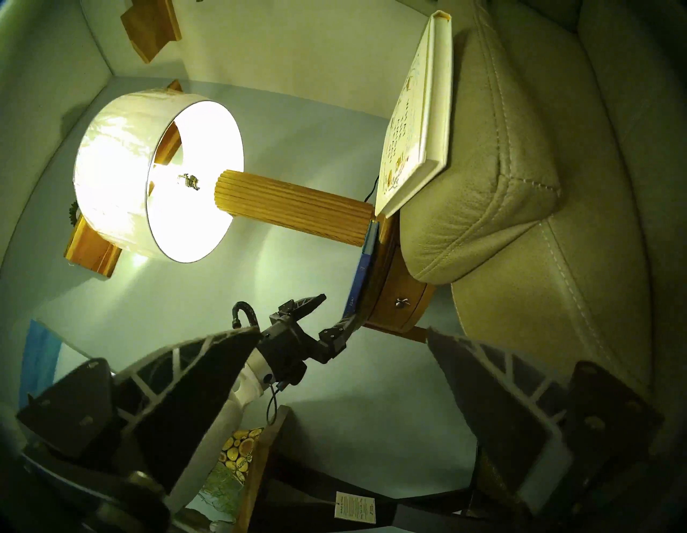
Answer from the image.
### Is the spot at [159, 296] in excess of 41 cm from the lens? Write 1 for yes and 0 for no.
1

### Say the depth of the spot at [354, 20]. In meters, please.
From the viewpoint of this photo, the spot at [354, 20] is 0.880 m away.

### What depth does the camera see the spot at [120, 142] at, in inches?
From the lens, the spot at [120, 142] is about 18.9 in away.

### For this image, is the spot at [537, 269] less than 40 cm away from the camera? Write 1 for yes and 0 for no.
1

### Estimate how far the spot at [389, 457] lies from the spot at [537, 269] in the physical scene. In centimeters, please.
The direct distance between the spot at [537, 269] and the spot at [389, 457] works out to 95.7 cm.

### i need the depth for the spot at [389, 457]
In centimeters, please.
Relative to the camera, the spot at [389, 457] sits at a depth of 82.8 cm.

